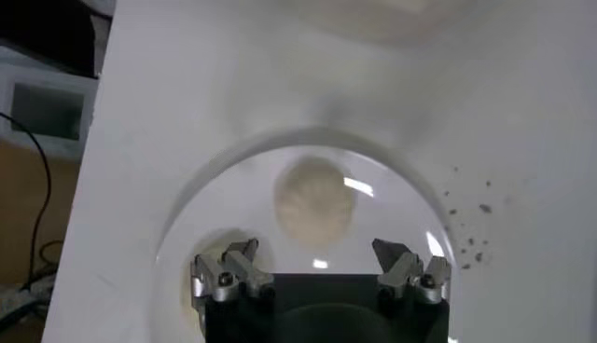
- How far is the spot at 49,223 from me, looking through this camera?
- The image puts the spot at 49,223 at a depth of 922 millimetres.
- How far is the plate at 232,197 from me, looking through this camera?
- The image puts the plate at 232,197 at a depth of 309 millimetres.
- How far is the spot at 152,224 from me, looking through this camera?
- The image puts the spot at 152,224 at a depth of 316 millimetres.
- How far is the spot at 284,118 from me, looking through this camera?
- The image puts the spot at 284,118 at a depth of 338 millimetres.
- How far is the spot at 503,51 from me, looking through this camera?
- The image puts the spot at 503,51 at a depth of 370 millimetres.
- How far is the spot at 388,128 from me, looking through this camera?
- The image puts the spot at 388,128 at a depth of 350 millimetres.
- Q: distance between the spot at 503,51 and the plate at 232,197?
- Going straight from the spot at 503,51 to the plate at 232,197 covers 365 millimetres.
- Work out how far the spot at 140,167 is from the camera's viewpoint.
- From where the picture was taken, the spot at 140,167 is about 318 millimetres away.
